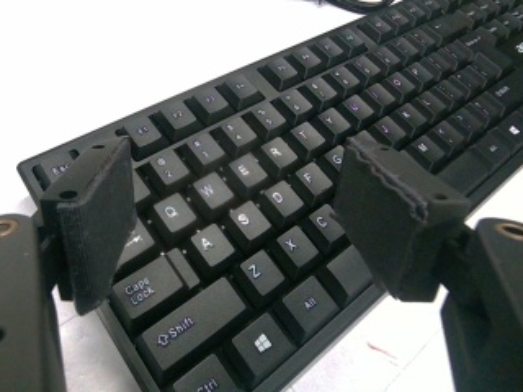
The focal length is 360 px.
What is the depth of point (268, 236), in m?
0.145
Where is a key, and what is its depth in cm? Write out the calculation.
Location: (185, 334)
Edges: (145, 363), (238, 296)
Size in pixels = √((238 − 145)² + (363 − 296)²) = 115 px
Physical size ≈ 3.8 cm
Depth = focal length × physical size ÷ size in pixels = 360 × 3.8 ÷ 115 = 11.9 cm
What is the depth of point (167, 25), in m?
0.228
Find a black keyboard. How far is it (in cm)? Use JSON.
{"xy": [244, 289], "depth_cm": 13.3}
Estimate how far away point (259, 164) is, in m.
0.163
